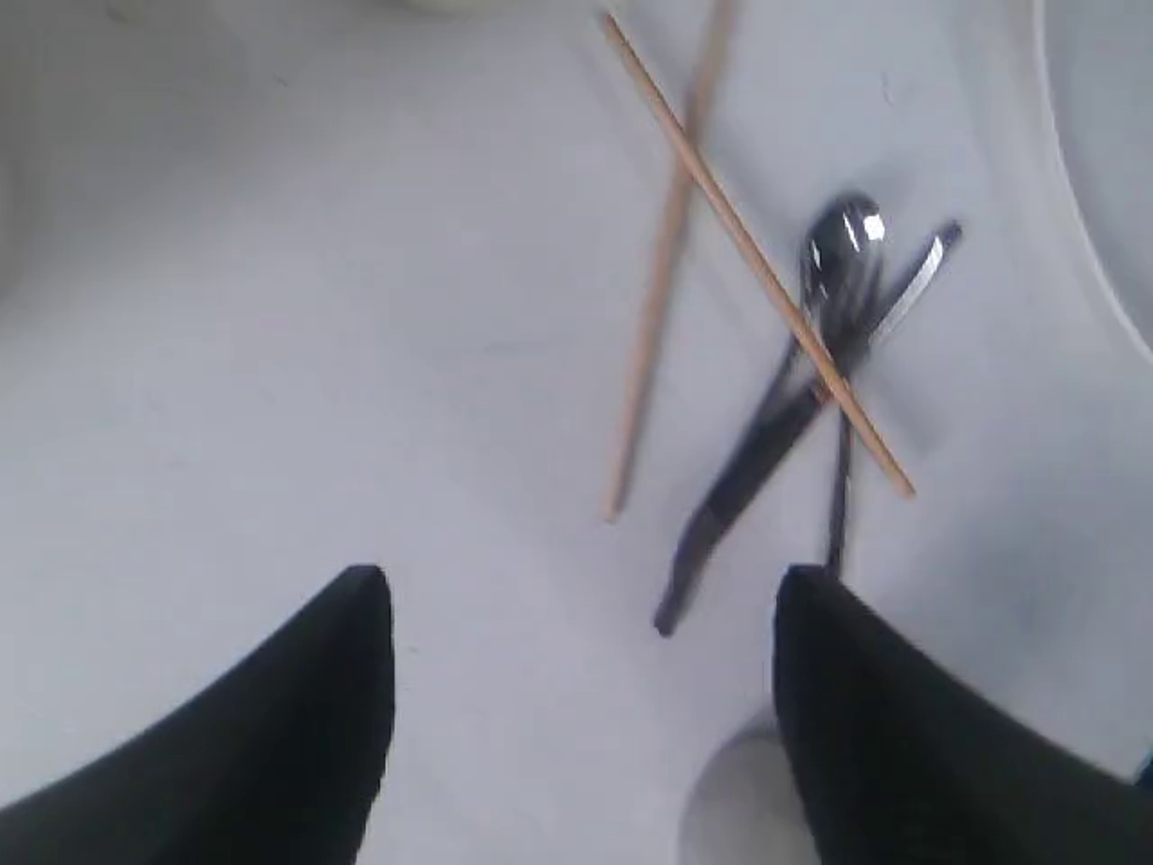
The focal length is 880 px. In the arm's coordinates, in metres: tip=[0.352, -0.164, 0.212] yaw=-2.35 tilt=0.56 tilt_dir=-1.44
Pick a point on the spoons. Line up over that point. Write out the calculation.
Spoons: at (838, 238)
Where the gripper would land: (369, 526)
Gap right in the picture ~ 0.190 m
Gap up in the picture ~ 0.118 m
Picture right, in the arm's axes = (cos(yaw), sin(yaw)) = (cos(-2.35), sin(-2.35)) = (-0.703, -0.711)
Picture up, in the arm's axes = (-sin(yaw), cos(yaw)) = (0.711, -0.703)
Move = gap right * picture right + gap up * picture up = 0.190 * (-0.703, -0.711) + 0.118 * (0.711, -0.703) = (-0.050, -0.218) m
New position = tip + move = (0.352, -0.164) + (-0.050, -0.218) = (0.302, -0.382) m
Length of the move = sqrt((-0.050)**2 + (-0.218)**2) = 0.224 m
Lined up already (within 0.02 m)? 0.224 >= 0.02, so no
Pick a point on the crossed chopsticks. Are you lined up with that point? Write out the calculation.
Crossed chopsticks: at (759, 273)
Where the gripper would land: (369, 526)
Gap right in the picture ~ 0.154 m
Gap up in the picture ~ 0.100 m
Picture right, in the arm's axes = (cos(yaw), sin(yaw)) = (cos(-2.35), sin(-2.35)) = (-0.703, -0.711)
Picture up, in the arm's axes = (-sin(yaw), cos(yaw)) = (0.711, -0.703)
Move = gap right * picture right + gap up * picture up = 0.154 * (-0.703, -0.711) + 0.100 * (0.711, -0.703) = (-0.037, -0.180) m
New position = tip + move = (0.352, -0.164) + (-0.037, -0.180) = (0.315, -0.344) m
Length of the move = sqrt((-0.037)**2 + (-0.180)**2) = 0.184 m
Lined up (within 0.02 m)? 0.184 >= 0.02, so no
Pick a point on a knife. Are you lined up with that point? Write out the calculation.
Knife: at (739, 485)
Where the gripper would land: (369, 526)
Gap right in the picture ~ 0.144 m
Gap up in the picture ~ 0.014 m
Picture right, in the arm's axes = (cos(yaw), sin(yaw)) = (cos(-2.35), sin(-2.35)) = (-0.703, -0.711)
Picture up, in the arm's axes = (-sin(yaw), cos(yaw)) = (0.711, -0.703)
Move = gap right * picture right + gap up * picture up = 0.144 * (-0.703, -0.711) + 0.014 * (0.711, -0.703) = (-0.091, -0.112) m
New position = tip + move = (0.352, -0.164) + (-0.091, -0.112) = (0.261, -0.276) m
Length of the move = sqrt((-0.091)**2 + (-0.112)**2) = 0.144 m
Lined up (within 0.02 m)? 0.144 >= 0.02, so no
